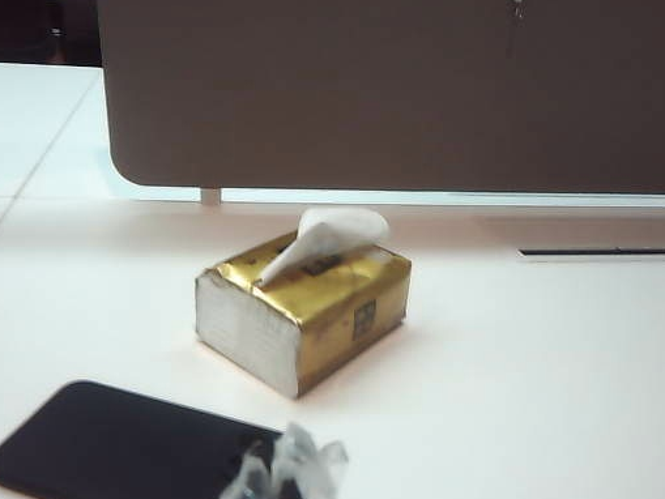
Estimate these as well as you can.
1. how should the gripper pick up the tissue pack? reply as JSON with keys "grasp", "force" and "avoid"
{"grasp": "close on two opposite sides of the pack", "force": "gentle, it's soft and can crush", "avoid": "pulling on the loose tissue at the top"}
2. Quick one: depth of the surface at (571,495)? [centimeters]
The surface at (571,495) sits about 33.6 cm away.
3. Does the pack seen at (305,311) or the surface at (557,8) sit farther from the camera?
That's the surface at (557,8).
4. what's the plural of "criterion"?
The plural of "criterion" is "criteria".
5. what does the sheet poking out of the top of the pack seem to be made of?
thin tissue paper
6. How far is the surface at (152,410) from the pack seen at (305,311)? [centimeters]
The distance is about 10.8 cm.
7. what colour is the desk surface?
The desk surface is white.
